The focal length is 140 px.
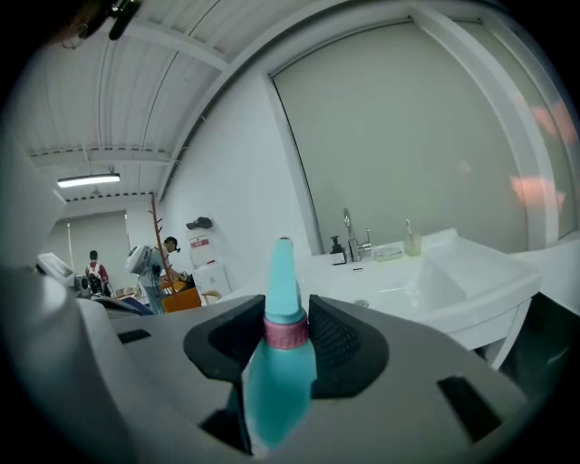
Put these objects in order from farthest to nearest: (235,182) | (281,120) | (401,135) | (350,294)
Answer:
(235,182) → (281,120) → (401,135) → (350,294)

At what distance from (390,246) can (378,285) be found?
0.264 m

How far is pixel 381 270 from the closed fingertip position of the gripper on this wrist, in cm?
53.1

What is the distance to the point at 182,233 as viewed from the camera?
2.024 meters

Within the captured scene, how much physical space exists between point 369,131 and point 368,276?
799 mm

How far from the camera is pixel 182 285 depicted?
5.800 feet

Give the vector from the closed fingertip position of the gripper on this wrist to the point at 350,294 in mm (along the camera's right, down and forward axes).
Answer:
(212, 170, 318)

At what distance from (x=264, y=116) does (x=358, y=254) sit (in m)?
1.128

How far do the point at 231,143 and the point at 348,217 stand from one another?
3.938 ft

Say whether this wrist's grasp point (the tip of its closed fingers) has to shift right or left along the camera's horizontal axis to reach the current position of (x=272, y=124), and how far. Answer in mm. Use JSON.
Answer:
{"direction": "left", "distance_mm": 123}

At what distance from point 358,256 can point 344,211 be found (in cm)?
23.8

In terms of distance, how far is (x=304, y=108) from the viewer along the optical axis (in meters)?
0.829

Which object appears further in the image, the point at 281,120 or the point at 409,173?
the point at 281,120

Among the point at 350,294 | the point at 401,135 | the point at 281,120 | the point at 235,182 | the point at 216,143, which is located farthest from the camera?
the point at 216,143

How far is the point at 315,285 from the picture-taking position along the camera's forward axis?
0.543 meters

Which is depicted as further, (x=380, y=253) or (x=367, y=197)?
(x=367, y=197)

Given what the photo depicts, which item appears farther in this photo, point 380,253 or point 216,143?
point 216,143

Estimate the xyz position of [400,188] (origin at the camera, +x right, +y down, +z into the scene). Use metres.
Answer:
(0.595, -0.221, 0.613)

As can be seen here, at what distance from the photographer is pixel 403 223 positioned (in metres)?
0.626

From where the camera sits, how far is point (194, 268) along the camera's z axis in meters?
1.309

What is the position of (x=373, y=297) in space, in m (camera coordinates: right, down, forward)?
(0.260, 0.214, 0.364)

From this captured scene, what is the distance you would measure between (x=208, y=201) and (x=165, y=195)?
8.487 feet

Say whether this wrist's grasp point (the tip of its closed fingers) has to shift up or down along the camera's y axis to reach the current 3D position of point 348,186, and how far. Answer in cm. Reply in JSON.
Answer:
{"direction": "up", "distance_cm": 31.4}

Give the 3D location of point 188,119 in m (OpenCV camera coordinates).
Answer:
(-1.306, -1.417, 1.218)

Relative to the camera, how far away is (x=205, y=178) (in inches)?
53.97

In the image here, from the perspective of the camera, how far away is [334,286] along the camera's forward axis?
0.494m

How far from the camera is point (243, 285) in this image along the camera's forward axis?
1.206 meters
